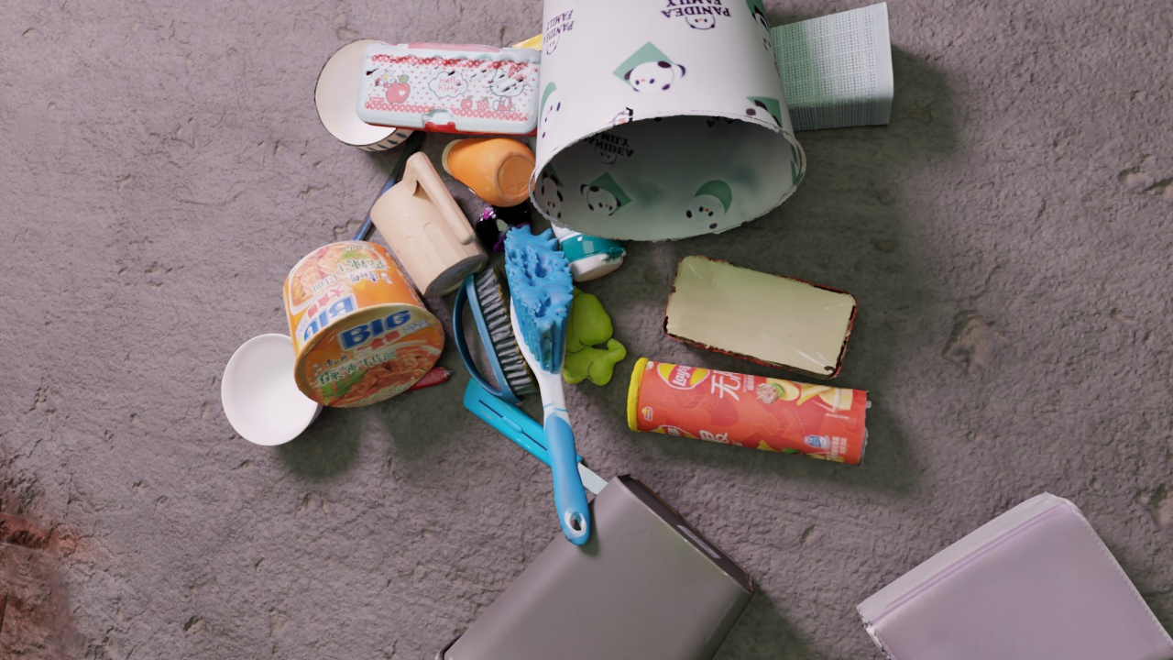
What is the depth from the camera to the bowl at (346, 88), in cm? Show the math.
Edge pixels: (348, 43), (382, 151)
Actual size parallel to the image plane ≈ 12.3 cm
Apparent size = √((382 - 348)² + (151 - 43)²) = 113 px
Focal length ≈ 840 px
Depth = focal length · actual size / apparent size = 840 · 12.3 / 113 = 91.4 cm
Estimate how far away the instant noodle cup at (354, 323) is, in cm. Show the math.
Edge pixels: (361, 240), (361, 406)
Actual size parallel to the image plane ≈ 16.8 cm
Apparent size = 406 - 240 = 166 px
Depth = focal length · actual size / apparent size = 840 · 16.8 / 166 = 85.0 cm
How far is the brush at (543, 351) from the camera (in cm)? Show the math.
Edge pixels: (529, 228), (572, 543)
Actual size parallel to the image plane ≈ 28.6 cm
Apparent size = √((572 - 529)² + (543 - 228)²) = 318 px
Depth = focal length · actual size / apparent size = 840 · 28.6 / 318 = 75.5 cm
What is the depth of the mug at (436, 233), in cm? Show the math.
Edge pixels: (407, 160), (477, 270)
Actual size parallel to the image plane ≈ 13.4 cm
Apparent size = √((477 - 407)² + (270 - 160)²) = 130 px
Depth = focal length · actual size / apparent size = 840 · 13.4 / 130 = 86.6 cm
